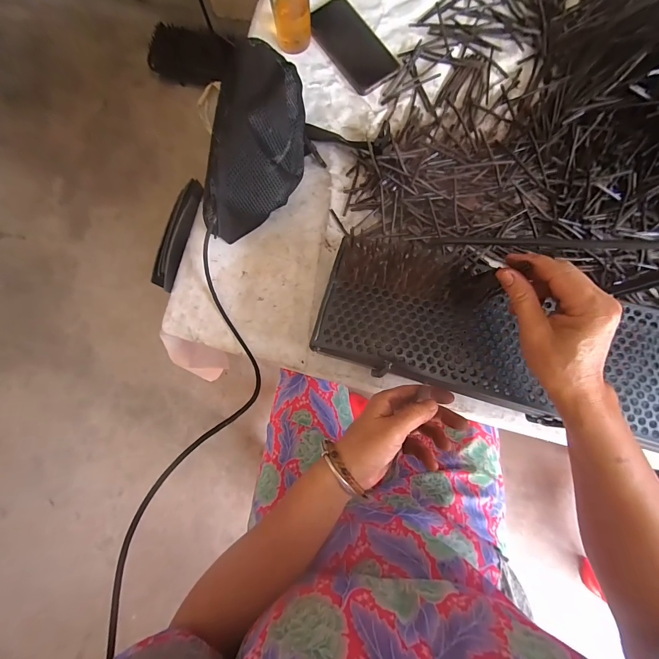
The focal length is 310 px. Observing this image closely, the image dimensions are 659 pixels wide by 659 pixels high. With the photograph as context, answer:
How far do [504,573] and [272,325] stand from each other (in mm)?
411

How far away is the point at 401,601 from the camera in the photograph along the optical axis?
0.250 meters

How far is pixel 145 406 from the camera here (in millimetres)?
1031

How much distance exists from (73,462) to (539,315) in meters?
1.338

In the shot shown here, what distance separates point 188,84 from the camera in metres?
1.163

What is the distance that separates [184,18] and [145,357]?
126.9 centimetres

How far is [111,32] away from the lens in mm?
1350

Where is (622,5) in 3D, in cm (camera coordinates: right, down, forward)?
(40.2, -44.5, 42.1)

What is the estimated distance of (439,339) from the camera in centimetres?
33.6

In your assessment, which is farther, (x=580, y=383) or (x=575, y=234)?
(x=575, y=234)

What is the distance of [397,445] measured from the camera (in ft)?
0.915

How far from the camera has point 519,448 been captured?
0.977 meters

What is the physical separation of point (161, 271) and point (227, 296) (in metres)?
0.097

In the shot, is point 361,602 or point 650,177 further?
point 650,177

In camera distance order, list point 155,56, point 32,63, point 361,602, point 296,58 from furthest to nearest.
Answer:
point 32,63 → point 155,56 → point 296,58 → point 361,602

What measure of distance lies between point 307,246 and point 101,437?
1.014 m

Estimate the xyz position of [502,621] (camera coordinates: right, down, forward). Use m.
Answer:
(0.131, 0.221, 0.232)

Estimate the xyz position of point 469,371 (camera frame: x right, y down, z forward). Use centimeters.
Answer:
(15.0, 4.5, 32.8)

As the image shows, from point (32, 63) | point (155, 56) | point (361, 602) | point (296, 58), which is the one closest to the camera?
point (361, 602)

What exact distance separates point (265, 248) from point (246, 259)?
0.105 ft

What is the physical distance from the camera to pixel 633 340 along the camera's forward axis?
33.7 cm

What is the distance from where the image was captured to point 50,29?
4.446 ft

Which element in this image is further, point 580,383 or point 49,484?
point 49,484
